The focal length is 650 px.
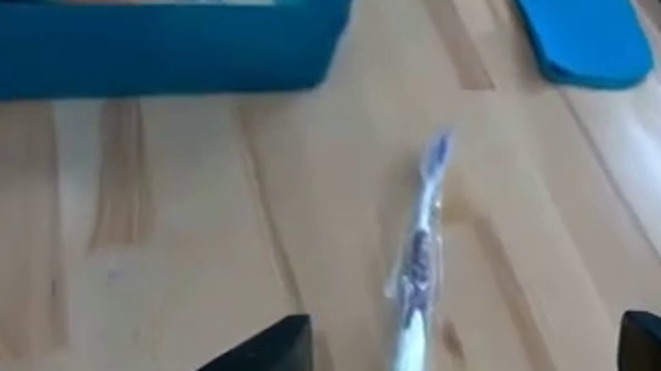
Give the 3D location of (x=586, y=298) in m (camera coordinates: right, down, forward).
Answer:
(0.139, 0.061, 0.337)

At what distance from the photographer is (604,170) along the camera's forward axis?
0.394m

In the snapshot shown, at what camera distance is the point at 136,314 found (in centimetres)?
31.0

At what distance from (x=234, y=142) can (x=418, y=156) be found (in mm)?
105

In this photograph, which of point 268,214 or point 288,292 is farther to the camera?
point 268,214

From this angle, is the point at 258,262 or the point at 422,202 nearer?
the point at 258,262

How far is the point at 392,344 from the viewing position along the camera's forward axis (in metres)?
0.311

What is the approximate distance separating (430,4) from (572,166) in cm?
15.9

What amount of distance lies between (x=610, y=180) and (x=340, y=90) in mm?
176

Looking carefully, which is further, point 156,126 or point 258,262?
point 156,126

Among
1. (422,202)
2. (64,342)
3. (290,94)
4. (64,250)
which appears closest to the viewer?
(64,342)

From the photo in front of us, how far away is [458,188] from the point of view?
373 mm

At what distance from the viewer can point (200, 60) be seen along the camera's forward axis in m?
0.371

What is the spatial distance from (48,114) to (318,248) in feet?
0.532

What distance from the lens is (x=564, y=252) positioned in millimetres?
354

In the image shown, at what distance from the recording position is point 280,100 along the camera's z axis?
39.9 cm

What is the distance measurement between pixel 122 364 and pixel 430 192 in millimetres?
176

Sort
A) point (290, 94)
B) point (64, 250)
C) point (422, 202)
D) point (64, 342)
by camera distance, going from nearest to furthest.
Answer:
point (64, 342)
point (64, 250)
point (422, 202)
point (290, 94)

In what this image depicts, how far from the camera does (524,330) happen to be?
1.056 feet

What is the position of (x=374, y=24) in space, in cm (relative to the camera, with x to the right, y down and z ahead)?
(3.1, -10.8, 45.0)

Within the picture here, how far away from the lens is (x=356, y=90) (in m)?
0.410

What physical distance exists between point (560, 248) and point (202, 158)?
0.204 m

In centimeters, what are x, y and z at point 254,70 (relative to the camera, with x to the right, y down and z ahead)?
(-4.1, -6.4, 38.3)
